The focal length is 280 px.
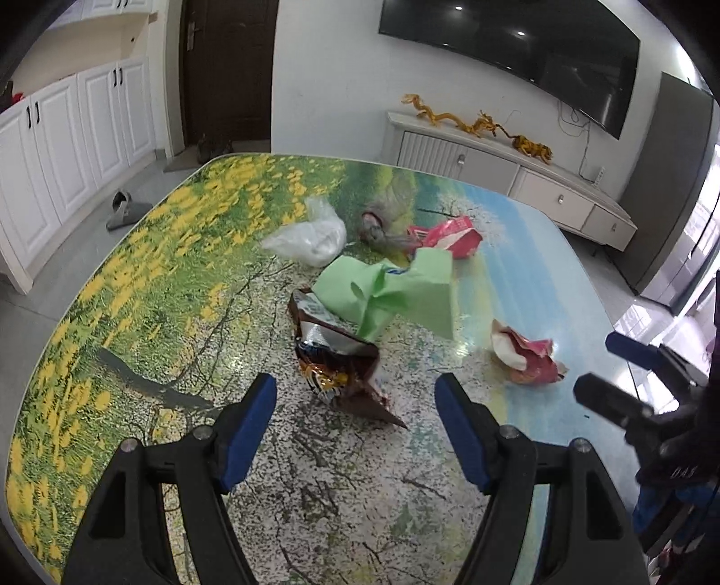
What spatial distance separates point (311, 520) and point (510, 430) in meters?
0.102

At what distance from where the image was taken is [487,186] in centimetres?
110.9

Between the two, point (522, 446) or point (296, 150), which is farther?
point (296, 150)

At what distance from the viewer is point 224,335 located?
168 mm

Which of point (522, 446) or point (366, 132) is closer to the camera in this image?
point (522, 446)

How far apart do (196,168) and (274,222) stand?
1671mm

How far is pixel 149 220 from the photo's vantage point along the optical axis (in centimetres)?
24.9

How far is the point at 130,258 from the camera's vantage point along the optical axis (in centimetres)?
20.4

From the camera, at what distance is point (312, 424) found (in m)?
0.139

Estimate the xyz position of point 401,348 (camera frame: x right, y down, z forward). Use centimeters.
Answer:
(2.9, 3.0, 17.7)

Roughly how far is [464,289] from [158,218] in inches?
13.20

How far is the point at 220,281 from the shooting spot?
0.651ft

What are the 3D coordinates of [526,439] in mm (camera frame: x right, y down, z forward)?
(51, 41, 65)

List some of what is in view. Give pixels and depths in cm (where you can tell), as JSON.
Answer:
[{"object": "clear plastic bag", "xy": [311, 236]}, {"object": "brown snack wrapper", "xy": [335, 360], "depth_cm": 13.4}, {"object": "green paper sheet", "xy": [392, 293], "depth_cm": 15.5}, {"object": "red packet", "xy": [448, 234], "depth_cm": 22.8}]

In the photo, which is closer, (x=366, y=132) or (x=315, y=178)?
(x=315, y=178)

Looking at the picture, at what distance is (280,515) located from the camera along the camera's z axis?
10.2 centimetres

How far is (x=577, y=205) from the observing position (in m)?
1.095

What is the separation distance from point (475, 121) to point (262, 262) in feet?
4.746
